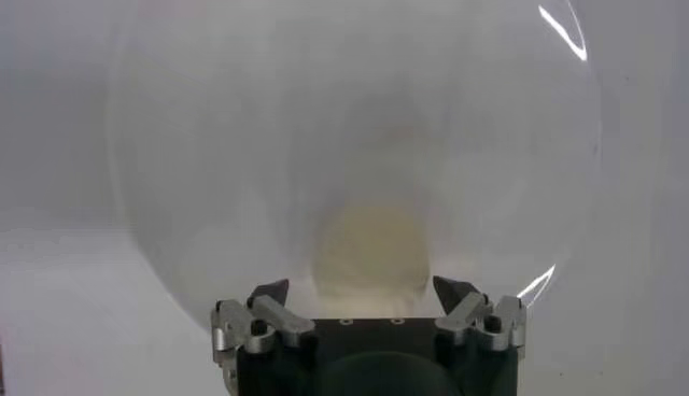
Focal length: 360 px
[request] Could you estimate how far the spot at pixel (293, 104) is from the camera (cm)?
[reply] 22.8
[request] Depth to the spot at pixel (537, 221), please. (in cm)
[reply] 27.5
[request] The spot at pixel (360, 218) to the spot at pixel (436, 27), how far (cm)?
[reply] 14.1
[request] Given the spot at pixel (110, 301) and the spot at pixel (503, 271), return the one farther from the camera.
[reply] spot at pixel (503, 271)
[request] Estimate how far the spot at pixel (110, 301) lies from the spot at pixel (503, 271) in the physical scene. (in cm)
[reply] 27.4
[request] distance the spot at pixel (293, 104) and the spot at pixel (537, 221)
(in cm)
[reply] 20.3
